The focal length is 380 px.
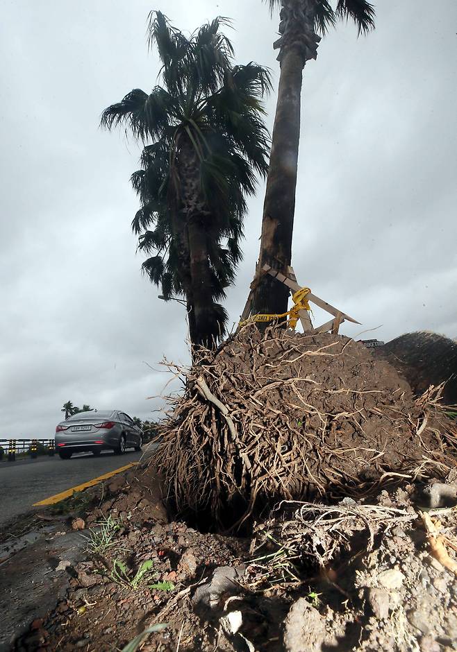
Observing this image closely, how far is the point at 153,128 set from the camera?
973cm

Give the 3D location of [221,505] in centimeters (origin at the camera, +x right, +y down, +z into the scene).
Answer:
(-5, 121, 257)

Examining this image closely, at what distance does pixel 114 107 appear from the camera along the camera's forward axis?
1012 centimetres

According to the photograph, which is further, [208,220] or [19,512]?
[208,220]

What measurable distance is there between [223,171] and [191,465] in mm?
7842

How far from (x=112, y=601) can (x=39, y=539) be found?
46.9 inches

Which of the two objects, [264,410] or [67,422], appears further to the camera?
[67,422]

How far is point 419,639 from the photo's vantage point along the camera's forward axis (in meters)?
0.96

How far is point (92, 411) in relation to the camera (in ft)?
36.1

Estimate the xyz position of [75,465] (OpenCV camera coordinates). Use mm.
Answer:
(-3250, 2970, 8148)

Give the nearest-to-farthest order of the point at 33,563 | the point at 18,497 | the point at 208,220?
the point at 33,563, the point at 18,497, the point at 208,220

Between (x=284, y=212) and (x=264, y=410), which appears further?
(x=284, y=212)

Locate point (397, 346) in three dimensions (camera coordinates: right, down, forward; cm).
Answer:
(187, 23, 425)

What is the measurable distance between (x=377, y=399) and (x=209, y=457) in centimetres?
121

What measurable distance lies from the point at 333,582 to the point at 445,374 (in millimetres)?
2697

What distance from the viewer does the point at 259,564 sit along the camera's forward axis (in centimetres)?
149

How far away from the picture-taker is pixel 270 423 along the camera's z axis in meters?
2.42

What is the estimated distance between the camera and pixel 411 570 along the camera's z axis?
45.8 inches

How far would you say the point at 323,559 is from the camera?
136 cm

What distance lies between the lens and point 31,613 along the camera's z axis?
5.02 feet

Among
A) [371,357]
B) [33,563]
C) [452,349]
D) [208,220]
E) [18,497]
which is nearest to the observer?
[33,563]

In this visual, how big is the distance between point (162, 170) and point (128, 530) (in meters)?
11.4

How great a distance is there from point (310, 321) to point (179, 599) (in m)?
2.33
